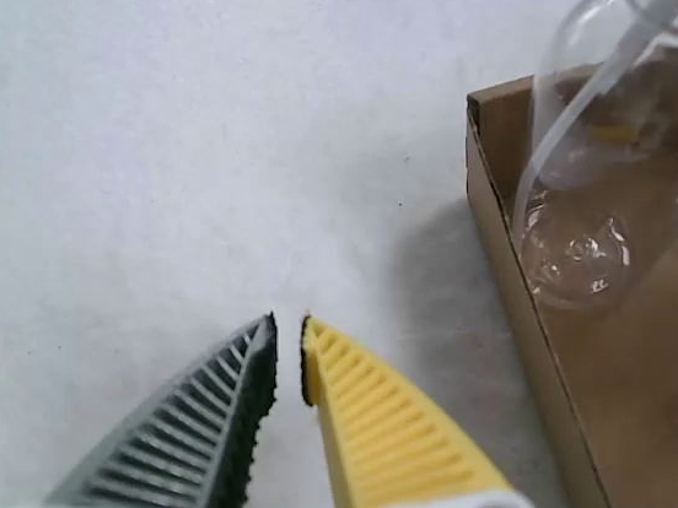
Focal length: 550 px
lens-to-point at (517, 475) distance:
0.160 m
viewer distance to the point at (343, 341):
0.132 m
estimated 3D distance, the point at (57, 231) to the point at (517, 475):
0.198 m
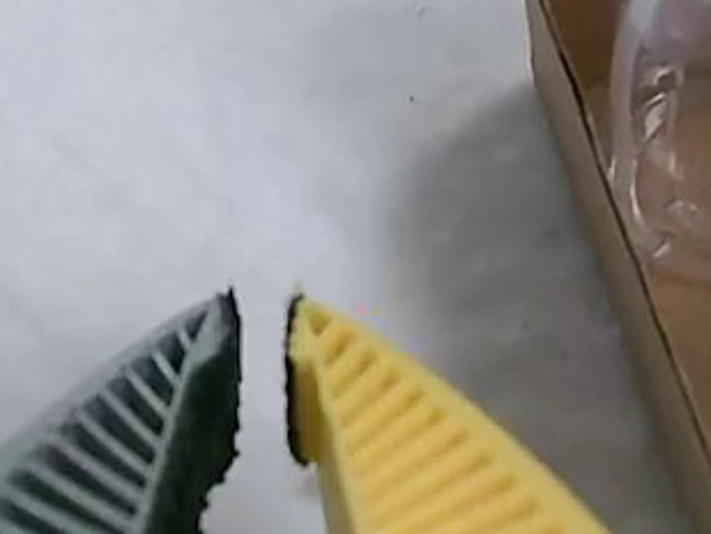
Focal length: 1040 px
lens-to-point at (659, 502) distance:
0.171 m
viewer distance to the point at (86, 341):
0.200 m
estimated 3D distance, the point at (380, 238) to the point at (709, 263):
0.058 m
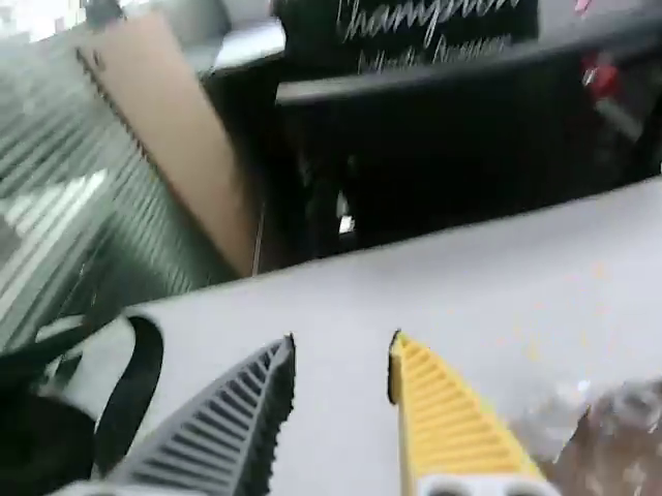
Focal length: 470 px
lens-to-point at (290, 319) distance:
0.505 m
viewer distance to the point at (542, 166):
0.632 m
estimated 3D distance, the point at (328, 177) to the point at (144, 311):
0.305 m
